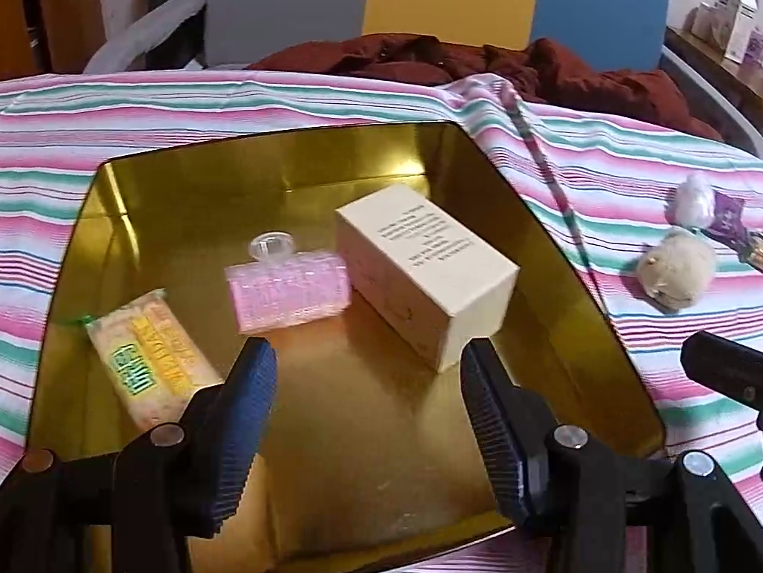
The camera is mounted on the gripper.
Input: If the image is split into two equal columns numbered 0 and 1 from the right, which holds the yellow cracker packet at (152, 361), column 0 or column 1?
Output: column 1
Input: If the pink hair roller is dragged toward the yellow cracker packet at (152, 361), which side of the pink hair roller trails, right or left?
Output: right
